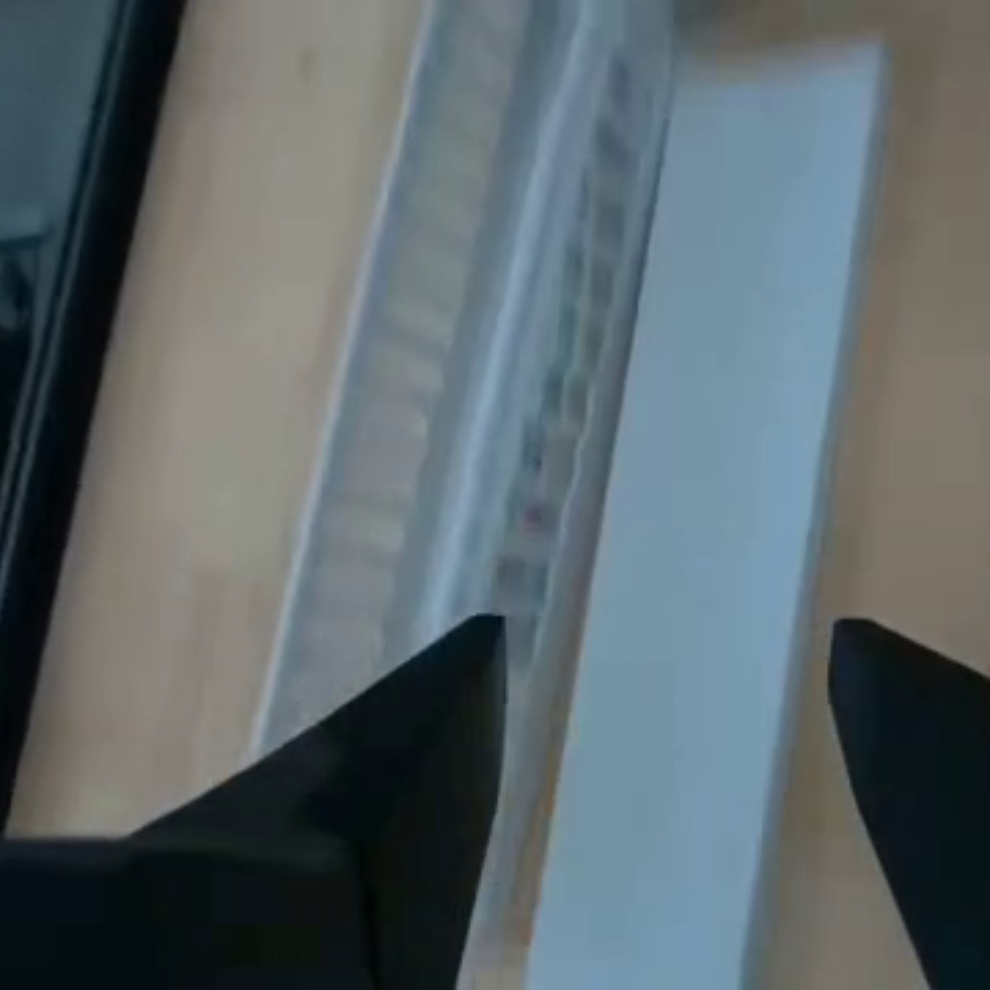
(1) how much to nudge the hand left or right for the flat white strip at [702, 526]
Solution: Right by 0.6 inches
